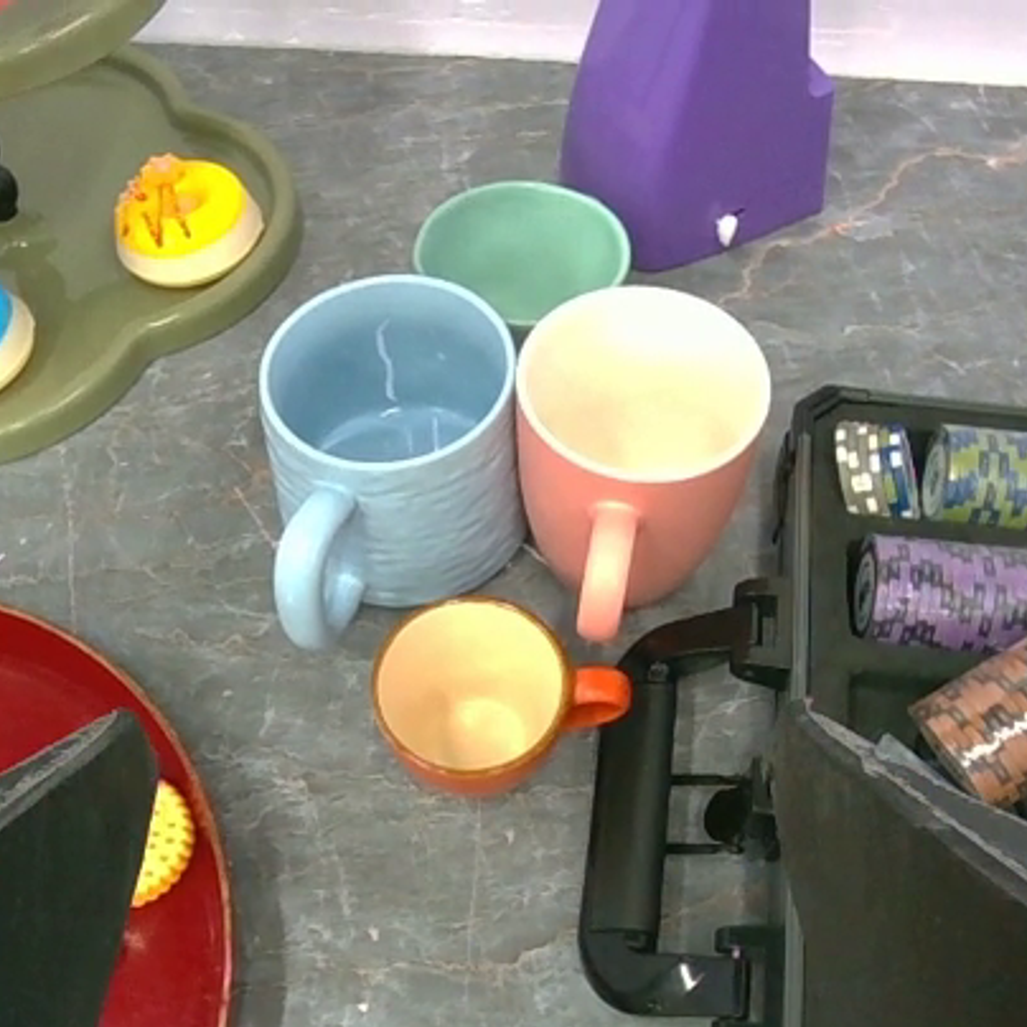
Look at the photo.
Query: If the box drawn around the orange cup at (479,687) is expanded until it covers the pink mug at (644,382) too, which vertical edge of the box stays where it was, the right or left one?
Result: left
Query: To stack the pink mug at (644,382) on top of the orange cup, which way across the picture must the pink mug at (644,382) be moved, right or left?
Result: left
